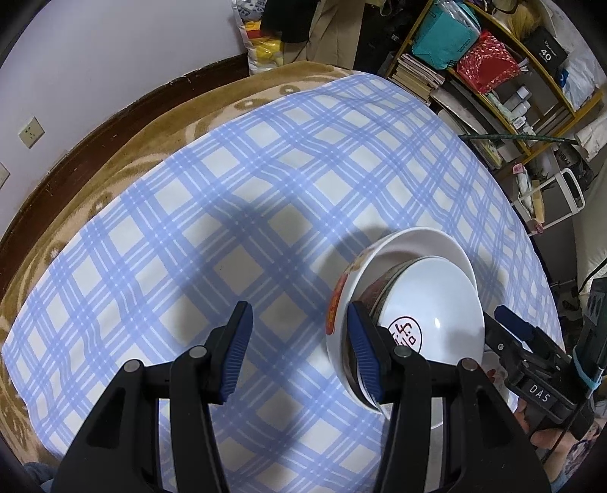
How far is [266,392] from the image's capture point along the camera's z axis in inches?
5.80

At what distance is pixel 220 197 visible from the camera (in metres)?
0.192

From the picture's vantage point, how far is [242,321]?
9.8cm

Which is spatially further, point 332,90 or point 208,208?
point 332,90

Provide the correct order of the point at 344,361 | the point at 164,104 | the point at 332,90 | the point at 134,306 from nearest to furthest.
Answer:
1. the point at 344,361
2. the point at 134,306
3. the point at 332,90
4. the point at 164,104

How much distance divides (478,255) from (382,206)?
0.156m

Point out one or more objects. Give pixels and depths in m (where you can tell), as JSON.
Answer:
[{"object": "larger white outer bowl", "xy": [417, 246], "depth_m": 0.153}, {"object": "cluttered shelf", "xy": [493, 68]}, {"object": "blue-checked cloth", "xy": [227, 189], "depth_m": 0.196}, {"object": "white inner bowl", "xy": [436, 303], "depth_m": 0.150}, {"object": "brown blanket", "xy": [136, 150], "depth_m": 0.284}]

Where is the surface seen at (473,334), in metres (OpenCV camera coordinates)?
(0.134, 0.068, 0.135)

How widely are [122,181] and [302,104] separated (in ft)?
0.752

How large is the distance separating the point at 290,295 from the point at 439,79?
0.950 m

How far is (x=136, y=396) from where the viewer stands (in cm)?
4.8

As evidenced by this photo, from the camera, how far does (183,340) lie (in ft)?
0.472

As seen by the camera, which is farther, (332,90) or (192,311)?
(332,90)

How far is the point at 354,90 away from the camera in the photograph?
0.301 m

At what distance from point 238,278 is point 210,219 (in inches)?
2.18

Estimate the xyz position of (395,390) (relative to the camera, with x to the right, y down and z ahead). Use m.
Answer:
(0.031, 0.046, 0.061)

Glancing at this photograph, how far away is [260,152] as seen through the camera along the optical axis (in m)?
0.217

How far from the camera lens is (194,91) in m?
0.765
